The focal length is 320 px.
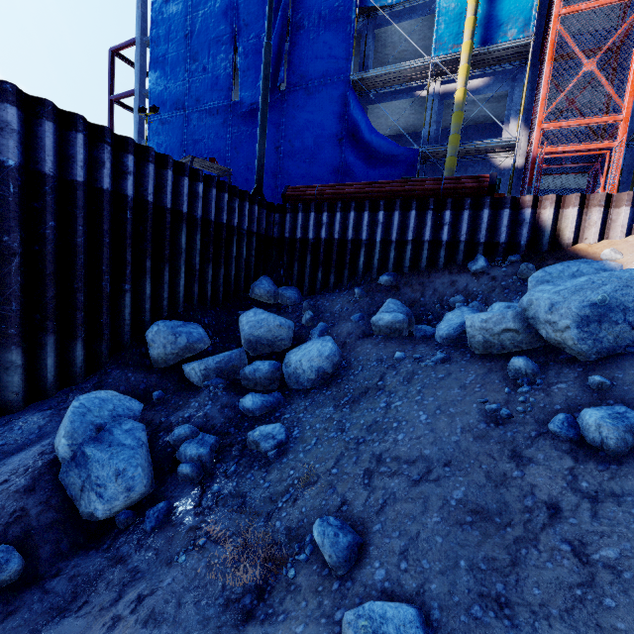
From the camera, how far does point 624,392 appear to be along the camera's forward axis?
3500 mm

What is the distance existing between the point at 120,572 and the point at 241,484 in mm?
1605

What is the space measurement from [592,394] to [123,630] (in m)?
5.43

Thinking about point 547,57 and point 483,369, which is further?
point 547,57

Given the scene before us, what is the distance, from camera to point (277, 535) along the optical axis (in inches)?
143

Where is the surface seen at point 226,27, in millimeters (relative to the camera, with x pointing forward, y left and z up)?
(19844, 5674, 18138)

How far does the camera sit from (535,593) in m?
2.21

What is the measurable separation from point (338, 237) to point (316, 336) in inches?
174

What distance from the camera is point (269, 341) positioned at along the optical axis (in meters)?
8.12

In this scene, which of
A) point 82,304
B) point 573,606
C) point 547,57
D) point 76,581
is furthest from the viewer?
point 547,57

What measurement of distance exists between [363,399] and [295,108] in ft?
60.3

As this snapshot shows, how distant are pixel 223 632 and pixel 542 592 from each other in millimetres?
2696

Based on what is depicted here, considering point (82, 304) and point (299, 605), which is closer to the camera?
point (299, 605)

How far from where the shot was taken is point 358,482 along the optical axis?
3.74m

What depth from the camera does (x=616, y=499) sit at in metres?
2.57

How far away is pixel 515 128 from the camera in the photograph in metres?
15.0

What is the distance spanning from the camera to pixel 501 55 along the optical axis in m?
14.4

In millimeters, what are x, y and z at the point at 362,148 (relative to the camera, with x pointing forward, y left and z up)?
(16516, -2348, 8800)

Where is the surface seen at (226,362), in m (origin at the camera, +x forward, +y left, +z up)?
(6.86, 1.96, -0.98)

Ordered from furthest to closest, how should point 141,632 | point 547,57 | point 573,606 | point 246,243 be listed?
point 547,57 > point 246,243 > point 141,632 > point 573,606

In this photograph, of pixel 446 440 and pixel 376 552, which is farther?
pixel 446 440

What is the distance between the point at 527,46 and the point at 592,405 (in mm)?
17287

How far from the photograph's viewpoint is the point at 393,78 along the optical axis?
650 inches
